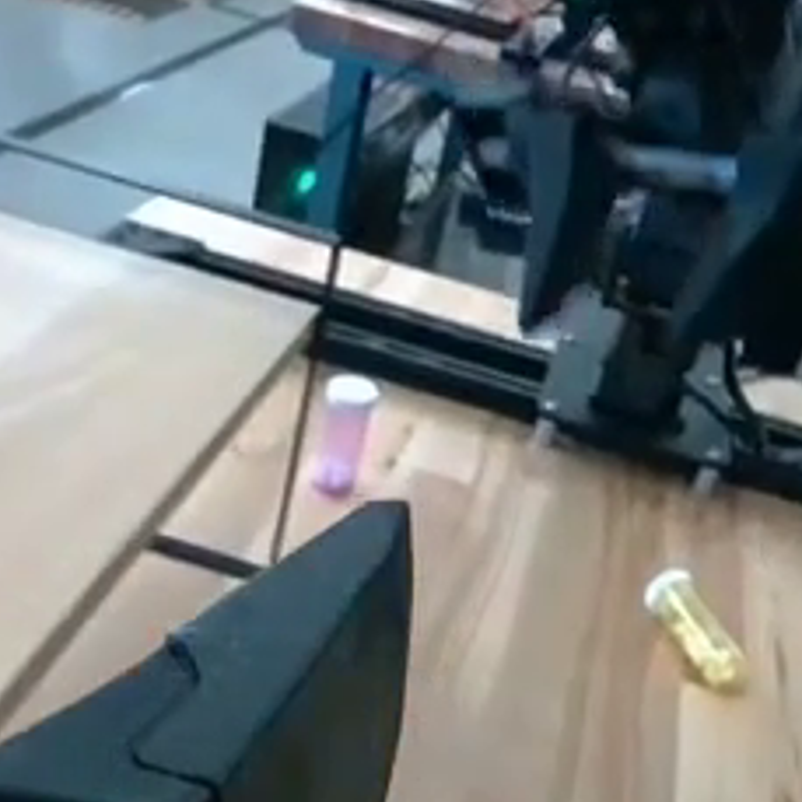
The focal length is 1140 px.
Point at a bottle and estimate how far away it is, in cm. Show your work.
Position in the image: (709, 646)
Opposite edges: (659, 579), (736, 688)
Apparent size = √((736 - 659)² + (688 - 579)²) = 133 px
True size ≈ 6.7 cm
Distance from the camera = focal length × true size / apparent size = 1140 × 6.7 / 133 = 57.4 cm
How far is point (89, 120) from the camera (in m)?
3.39
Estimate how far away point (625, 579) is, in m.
0.62
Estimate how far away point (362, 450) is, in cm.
62.7
